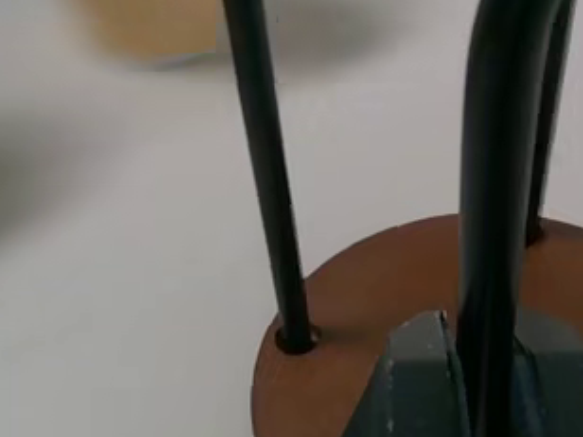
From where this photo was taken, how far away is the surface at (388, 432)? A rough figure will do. 7 centimetres
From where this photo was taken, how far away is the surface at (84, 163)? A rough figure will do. 24 centimetres
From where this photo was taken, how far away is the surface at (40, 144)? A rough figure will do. 25 centimetres
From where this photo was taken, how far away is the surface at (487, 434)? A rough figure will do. 8 centimetres
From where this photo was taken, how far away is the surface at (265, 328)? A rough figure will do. 17 centimetres
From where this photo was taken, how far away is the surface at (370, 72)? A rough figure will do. 25 centimetres
